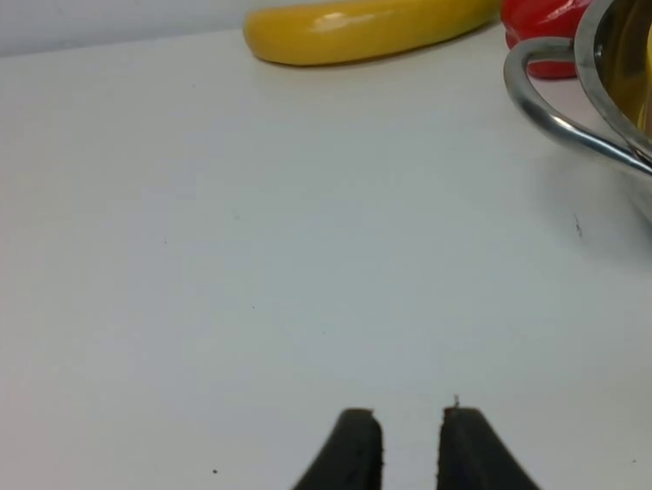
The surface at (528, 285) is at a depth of 32.5 cm.
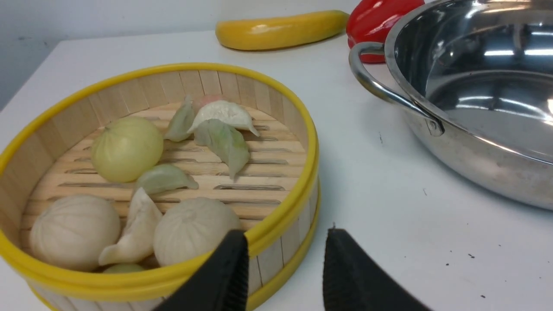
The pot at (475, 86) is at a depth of 38.4 cm.
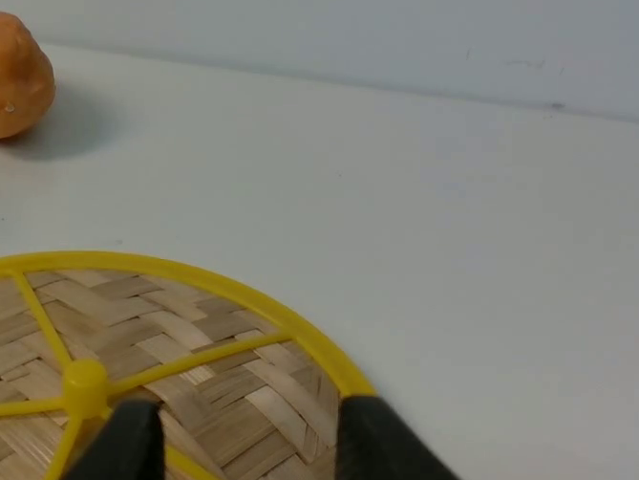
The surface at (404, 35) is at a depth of 59.2 cm.
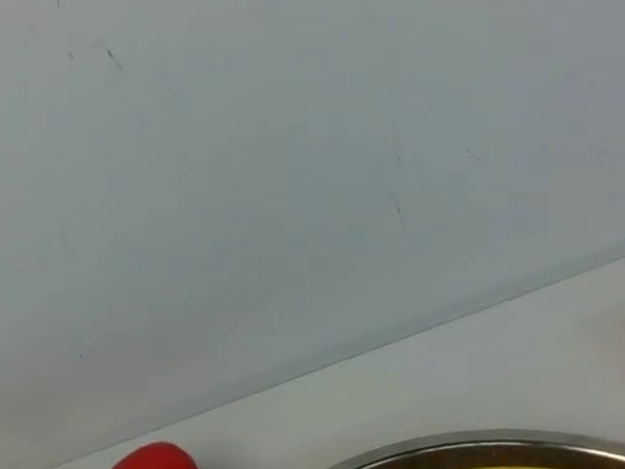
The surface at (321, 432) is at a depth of 62.7 cm.
